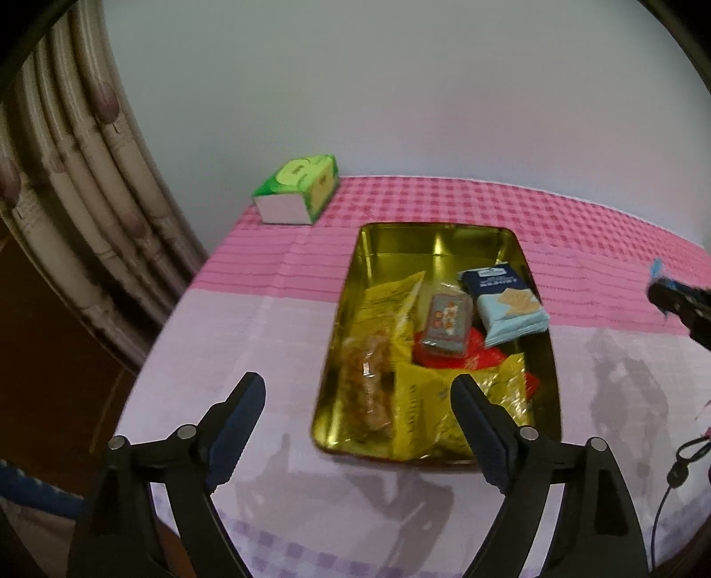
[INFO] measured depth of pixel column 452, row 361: 192 millimeters.
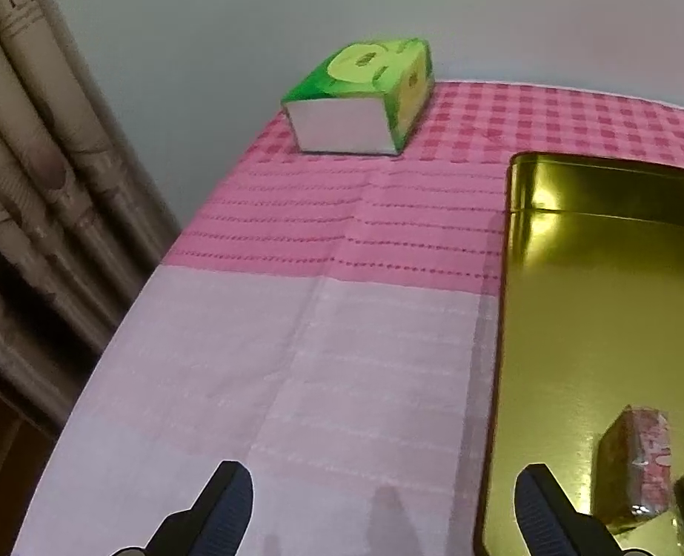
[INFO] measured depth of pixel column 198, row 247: 349 millimeters.
